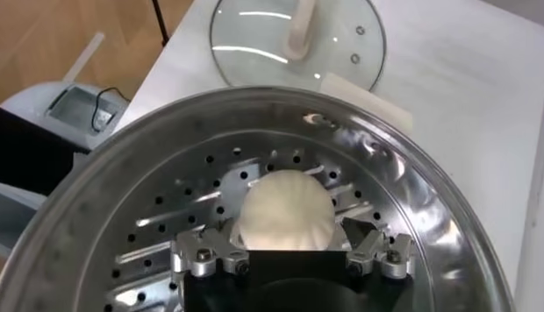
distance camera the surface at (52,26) 1274mm.
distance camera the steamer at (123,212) 233mm.
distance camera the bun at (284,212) 227mm.
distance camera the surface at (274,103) 211mm.
